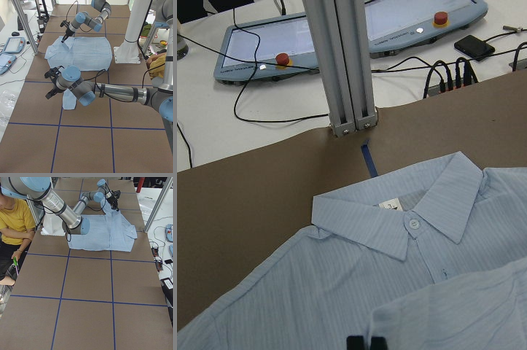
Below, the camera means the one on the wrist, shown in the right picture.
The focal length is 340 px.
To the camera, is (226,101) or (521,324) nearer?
(521,324)

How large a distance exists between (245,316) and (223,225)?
12.7 centimetres

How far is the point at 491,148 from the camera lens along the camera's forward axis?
0.457m

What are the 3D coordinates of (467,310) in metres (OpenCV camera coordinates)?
(0.114, 0.134, 0.339)

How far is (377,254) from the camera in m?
0.389

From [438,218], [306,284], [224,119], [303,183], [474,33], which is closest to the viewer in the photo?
[306,284]

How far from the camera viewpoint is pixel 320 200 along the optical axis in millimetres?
435

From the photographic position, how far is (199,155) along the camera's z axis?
0.664 m

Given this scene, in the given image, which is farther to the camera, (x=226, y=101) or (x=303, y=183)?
(x=226, y=101)

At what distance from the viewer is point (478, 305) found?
342 mm

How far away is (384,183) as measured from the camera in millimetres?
444

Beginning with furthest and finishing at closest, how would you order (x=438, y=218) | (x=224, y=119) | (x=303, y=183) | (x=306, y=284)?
(x=224, y=119) > (x=303, y=183) > (x=438, y=218) > (x=306, y=284)

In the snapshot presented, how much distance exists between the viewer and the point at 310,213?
0.432 meters

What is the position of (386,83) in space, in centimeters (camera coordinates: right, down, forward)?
(7.2, -19.3, 71.2)

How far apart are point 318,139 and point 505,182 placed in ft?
0.847

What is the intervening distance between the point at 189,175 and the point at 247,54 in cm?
41.1

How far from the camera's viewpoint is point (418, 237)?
39.5 centimetres

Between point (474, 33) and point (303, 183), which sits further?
point (474, 33)

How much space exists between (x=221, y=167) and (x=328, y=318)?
276 millimetres

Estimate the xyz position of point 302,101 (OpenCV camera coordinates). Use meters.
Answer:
(-0.106, -0.157, 0.718)

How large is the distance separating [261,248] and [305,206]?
7.6 cm

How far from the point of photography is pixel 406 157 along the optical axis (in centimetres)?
46.6

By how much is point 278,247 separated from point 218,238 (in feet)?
0.278
